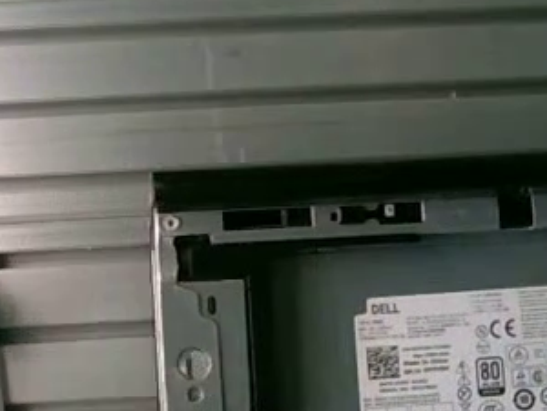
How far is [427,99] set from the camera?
1.358 ft

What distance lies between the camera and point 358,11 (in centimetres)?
41.4

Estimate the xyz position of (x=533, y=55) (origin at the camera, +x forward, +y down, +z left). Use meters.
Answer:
(0.427, -0.079, -0.138)

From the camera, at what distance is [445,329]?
23.4 centimetres

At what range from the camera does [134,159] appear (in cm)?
38.2

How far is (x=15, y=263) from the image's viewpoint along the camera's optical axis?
36.3 centimetres

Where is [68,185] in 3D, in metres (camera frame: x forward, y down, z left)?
(0.374, -0.011, 0.108)

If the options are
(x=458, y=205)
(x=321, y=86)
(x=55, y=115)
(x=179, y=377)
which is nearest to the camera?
(x=179, y=377)

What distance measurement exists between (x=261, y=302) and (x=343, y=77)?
0.21m

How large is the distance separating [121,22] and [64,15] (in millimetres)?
30

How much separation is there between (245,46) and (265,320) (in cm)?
21.7

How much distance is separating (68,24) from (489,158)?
237mm

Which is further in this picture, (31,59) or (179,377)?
(31,59)

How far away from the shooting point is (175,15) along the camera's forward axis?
0.40 metres

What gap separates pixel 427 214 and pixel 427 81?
20.2 cm

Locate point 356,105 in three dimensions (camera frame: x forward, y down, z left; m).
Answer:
(0.407, -0.053, -0.043)

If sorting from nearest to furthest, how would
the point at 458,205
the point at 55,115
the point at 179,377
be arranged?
1. the point at 179,377
2. the point at 458,205
3. the point at 55,115

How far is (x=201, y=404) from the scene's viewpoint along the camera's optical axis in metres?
0.20

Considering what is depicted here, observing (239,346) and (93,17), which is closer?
(239,346)

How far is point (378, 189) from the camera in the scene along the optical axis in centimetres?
22.6

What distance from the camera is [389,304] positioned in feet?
0.76

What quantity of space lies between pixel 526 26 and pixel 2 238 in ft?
1.00

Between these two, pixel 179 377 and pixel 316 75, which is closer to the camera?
pixel 179 377
